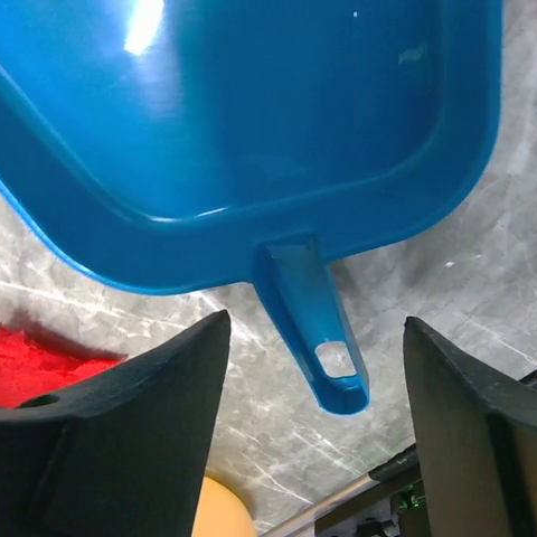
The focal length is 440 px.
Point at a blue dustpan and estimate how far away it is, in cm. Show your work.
Position in the image: (187, 145)
Edge pixels: (13, 206), (454, 206)
Apparent span = 454 − 13 = 441 px
Actual span ≈ 10.9 cm
Distance from the camera = focal length × actual span / apparent span = 440 × 10.9 / 441 = 10.9 cm
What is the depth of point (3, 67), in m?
0.103
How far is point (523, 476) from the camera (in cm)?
6.2
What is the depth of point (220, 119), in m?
0.113
